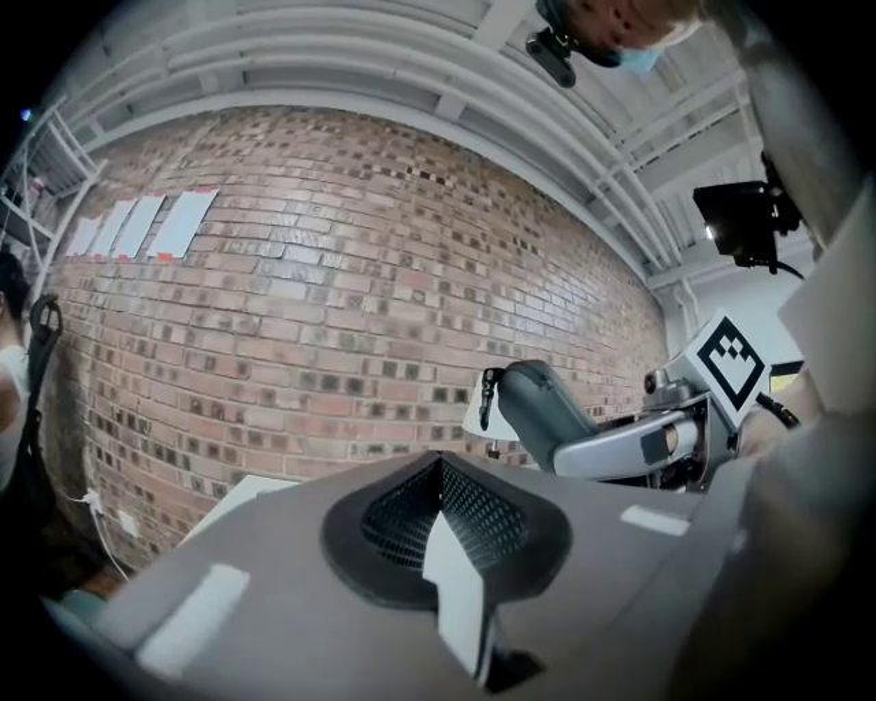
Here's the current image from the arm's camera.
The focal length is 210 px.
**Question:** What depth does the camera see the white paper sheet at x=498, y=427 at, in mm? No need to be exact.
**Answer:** 483

